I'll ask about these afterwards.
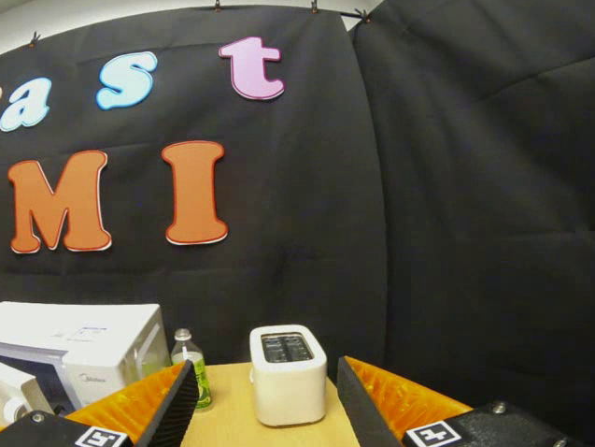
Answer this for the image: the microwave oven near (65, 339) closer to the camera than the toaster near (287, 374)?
yep
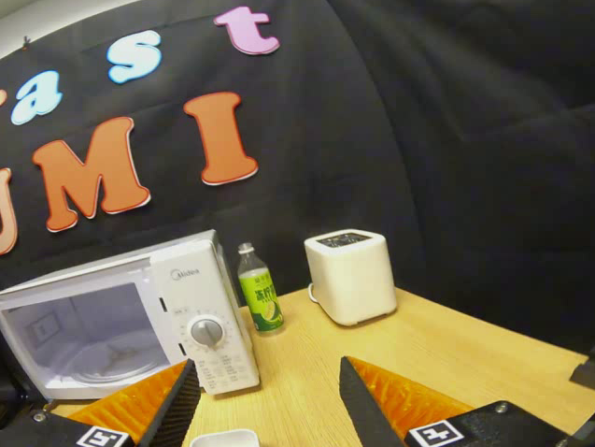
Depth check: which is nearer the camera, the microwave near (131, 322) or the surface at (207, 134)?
the microwave near (131, 322)
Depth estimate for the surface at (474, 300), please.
0.773m
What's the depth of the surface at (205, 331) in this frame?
0.322m
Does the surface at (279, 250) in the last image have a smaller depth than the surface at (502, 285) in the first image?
nope
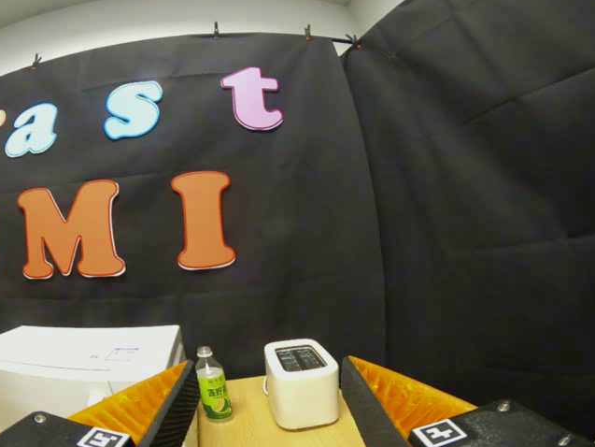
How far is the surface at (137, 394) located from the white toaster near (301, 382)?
0.426m
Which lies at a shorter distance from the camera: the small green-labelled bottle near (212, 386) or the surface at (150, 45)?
the small green-labelled bottle near (212, 386)
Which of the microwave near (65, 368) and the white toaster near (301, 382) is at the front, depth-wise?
the microwave
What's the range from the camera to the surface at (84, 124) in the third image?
0.707m
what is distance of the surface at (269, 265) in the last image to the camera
0.839m
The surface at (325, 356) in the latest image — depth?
0.521m
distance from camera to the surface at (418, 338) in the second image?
0.411m
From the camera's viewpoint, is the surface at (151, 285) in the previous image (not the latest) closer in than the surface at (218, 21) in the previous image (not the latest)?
yep
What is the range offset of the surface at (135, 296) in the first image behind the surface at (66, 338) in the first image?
0.390m
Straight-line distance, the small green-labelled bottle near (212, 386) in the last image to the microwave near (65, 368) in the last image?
0.290m
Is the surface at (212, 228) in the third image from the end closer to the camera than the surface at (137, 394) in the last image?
nope
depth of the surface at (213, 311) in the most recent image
0.776m
